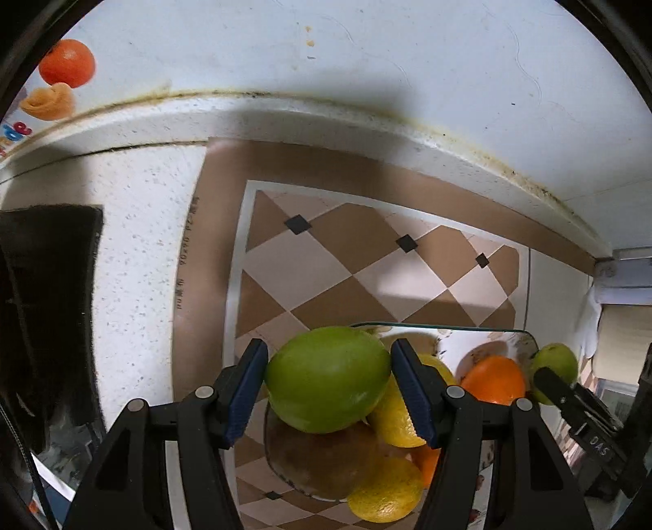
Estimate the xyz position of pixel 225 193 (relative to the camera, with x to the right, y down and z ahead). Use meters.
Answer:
(-0.075, -0.061, 0.165)

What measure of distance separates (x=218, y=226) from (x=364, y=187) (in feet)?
0.369

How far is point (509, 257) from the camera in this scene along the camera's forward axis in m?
0.209

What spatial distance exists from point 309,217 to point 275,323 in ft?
0.259

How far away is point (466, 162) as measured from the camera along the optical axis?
156mm

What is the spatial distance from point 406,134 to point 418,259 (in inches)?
3.77

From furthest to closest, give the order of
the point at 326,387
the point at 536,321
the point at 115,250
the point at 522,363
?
the point at 536,321 > the point at 522,363 > the point at 115,250 > the point at 326,387

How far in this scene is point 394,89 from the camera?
0.373 ft

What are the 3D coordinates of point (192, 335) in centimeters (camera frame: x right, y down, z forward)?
(-9.8, 4.2, 15.8)

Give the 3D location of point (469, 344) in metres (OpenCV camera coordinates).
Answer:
(0.117, 0.056, 0.178)

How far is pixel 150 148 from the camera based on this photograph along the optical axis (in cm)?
15.3

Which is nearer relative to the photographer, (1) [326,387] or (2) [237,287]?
(1) [326,387]

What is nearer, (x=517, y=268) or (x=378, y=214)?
(x=378, y=214)

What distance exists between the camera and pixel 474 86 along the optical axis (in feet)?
0.299

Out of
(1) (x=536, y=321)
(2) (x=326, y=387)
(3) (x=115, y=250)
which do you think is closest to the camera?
(2) (x=326, y=387)

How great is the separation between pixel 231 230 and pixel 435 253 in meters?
0.159

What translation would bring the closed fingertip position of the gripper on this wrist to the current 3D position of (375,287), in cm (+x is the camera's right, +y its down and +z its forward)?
(3.5, -2.7, 5.2)

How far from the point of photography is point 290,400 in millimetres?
95

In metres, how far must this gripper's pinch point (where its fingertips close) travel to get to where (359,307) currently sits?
0.056

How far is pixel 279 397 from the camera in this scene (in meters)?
0.098

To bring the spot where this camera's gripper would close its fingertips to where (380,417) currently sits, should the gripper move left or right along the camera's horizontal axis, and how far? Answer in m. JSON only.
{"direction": "right", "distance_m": 0.030}

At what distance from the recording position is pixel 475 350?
0.183m

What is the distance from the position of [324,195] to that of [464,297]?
14.6 centimetres

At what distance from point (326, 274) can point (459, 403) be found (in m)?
0.127

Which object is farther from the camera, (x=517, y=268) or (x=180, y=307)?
(x=517, y=268)

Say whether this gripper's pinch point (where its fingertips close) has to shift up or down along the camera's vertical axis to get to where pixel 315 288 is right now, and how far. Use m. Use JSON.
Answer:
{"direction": "up", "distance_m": 0.027}

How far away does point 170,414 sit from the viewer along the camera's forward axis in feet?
0.206
